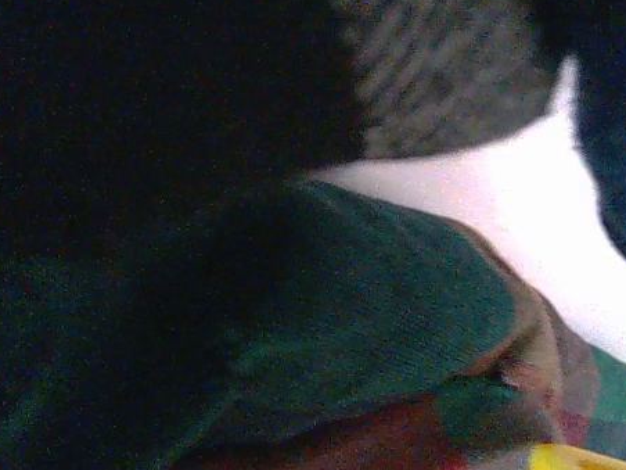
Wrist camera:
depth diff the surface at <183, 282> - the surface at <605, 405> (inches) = -3
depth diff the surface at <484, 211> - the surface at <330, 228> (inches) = 2
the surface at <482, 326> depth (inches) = 3
